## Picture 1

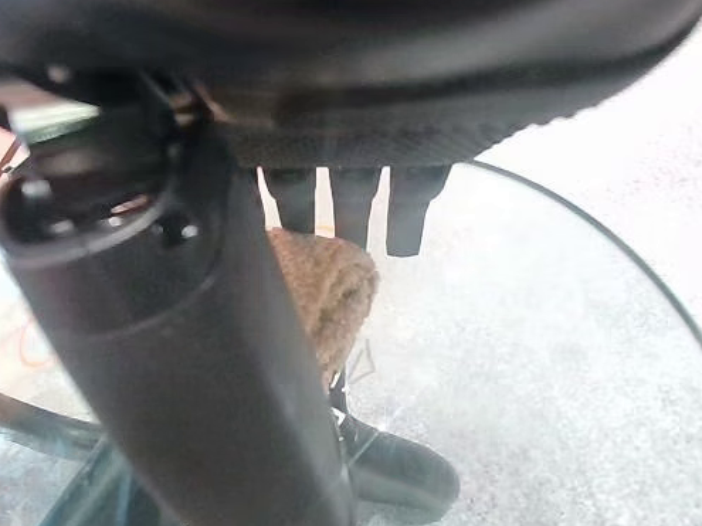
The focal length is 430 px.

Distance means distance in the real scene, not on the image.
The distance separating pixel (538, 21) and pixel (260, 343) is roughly 5 centimeters.
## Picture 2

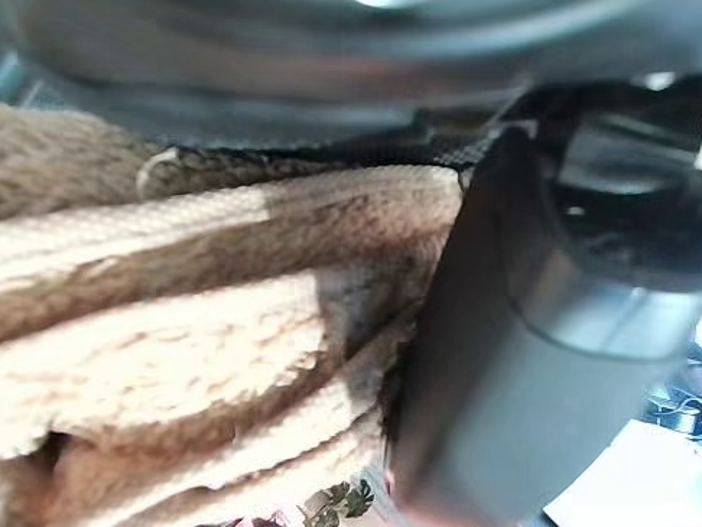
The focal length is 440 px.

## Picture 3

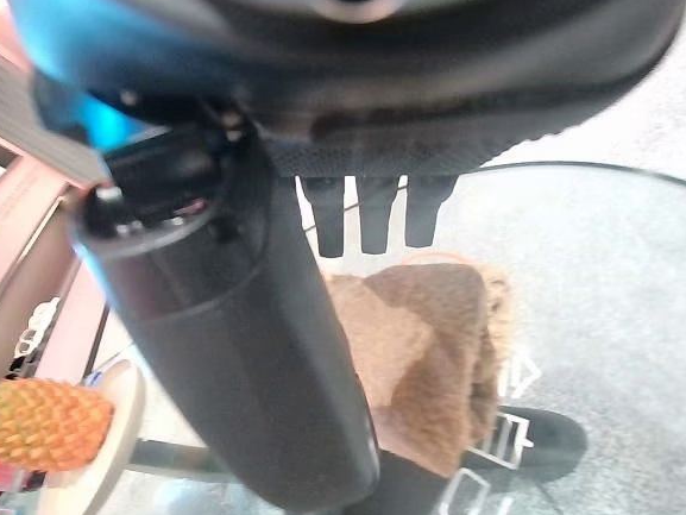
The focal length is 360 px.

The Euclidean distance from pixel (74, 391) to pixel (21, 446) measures 6 centimeters.
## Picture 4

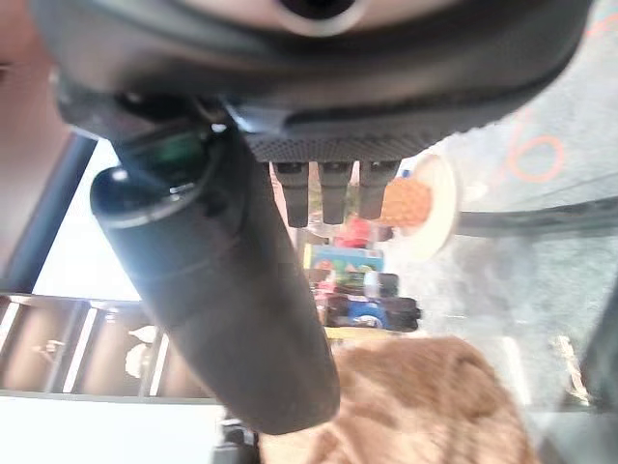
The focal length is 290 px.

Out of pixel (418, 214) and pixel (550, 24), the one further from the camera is pixel (418, 214).
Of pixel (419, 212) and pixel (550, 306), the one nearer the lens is pixel (550, 306).
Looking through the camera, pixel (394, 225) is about 51 centimeters away.
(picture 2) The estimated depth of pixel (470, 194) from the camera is 7 centimeters.
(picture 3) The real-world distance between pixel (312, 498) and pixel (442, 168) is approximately 7 centimeters.
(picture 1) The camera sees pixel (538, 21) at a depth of 5 centimeters.
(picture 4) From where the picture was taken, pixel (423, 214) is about 47 centimeters away.
